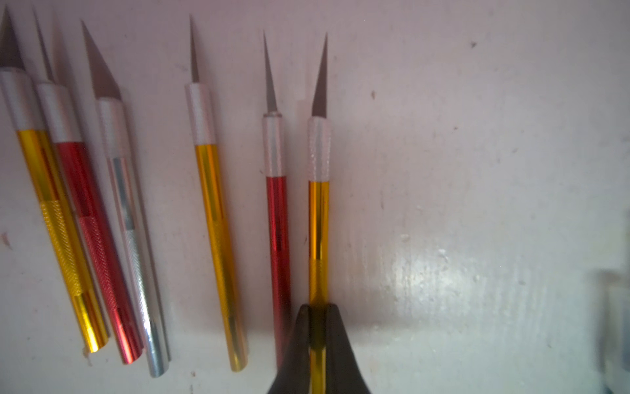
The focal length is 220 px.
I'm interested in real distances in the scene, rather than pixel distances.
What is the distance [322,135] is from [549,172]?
8.2 centimetres

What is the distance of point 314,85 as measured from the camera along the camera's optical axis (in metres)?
0.079

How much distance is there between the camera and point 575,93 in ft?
0.241

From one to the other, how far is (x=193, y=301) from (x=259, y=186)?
5.9cm

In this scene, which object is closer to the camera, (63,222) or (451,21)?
(451,21)

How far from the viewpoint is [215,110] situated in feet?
0.271

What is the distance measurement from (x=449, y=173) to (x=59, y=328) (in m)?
0.190

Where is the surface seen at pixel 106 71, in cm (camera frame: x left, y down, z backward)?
(7.8, -4.3, -8.2)

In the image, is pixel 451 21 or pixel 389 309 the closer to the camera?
pixel 451 21

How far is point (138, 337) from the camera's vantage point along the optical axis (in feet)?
0.341

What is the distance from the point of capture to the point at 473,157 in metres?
0.080

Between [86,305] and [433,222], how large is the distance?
0.509ft

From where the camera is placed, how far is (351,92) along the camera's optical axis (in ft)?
0.258

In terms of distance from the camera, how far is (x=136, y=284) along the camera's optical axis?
0.094 meters

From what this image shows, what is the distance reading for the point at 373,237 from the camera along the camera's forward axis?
88 millimetres

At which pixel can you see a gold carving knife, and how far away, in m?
[318,218], 0.083 m

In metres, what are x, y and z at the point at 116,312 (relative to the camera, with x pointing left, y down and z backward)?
(0.089, 0.050, -0.098)
